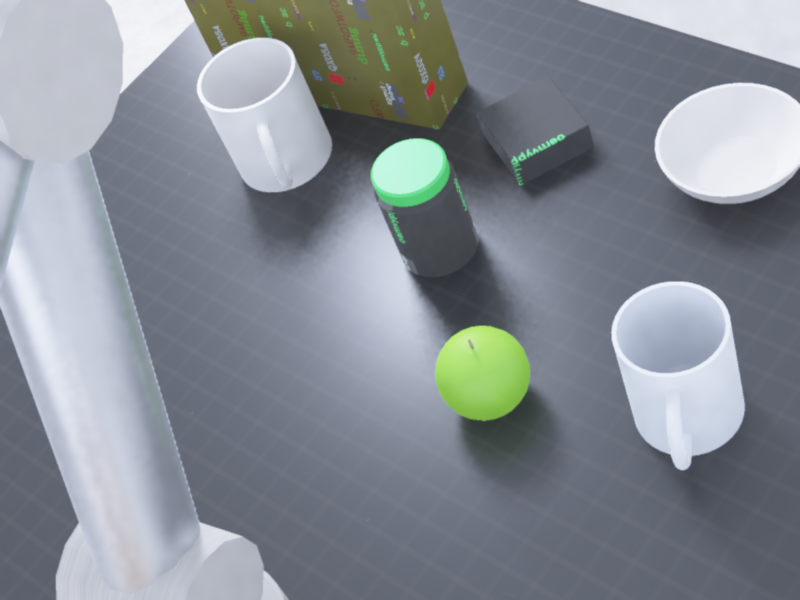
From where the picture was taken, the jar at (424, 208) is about 1.2 m away.
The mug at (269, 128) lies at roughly 1.3 m from the camera.
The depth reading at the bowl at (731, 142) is 1.2 m.
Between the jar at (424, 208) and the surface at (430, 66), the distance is 0.2 m.
